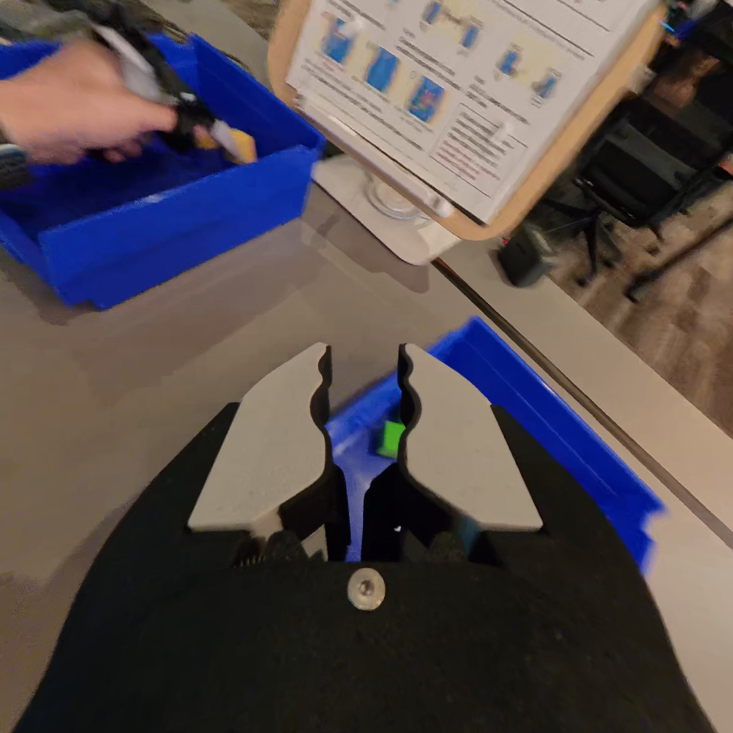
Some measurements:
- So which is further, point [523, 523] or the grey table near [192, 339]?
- the grey table near [192, 339]
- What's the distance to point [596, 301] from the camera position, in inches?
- approx. 72.0 inches
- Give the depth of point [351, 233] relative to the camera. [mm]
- approx. 449 millimetres
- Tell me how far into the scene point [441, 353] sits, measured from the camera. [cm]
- approx. 29.2 centimetres
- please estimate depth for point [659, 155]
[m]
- approx. 1.444 metres
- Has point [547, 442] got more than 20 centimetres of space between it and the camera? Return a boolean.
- true
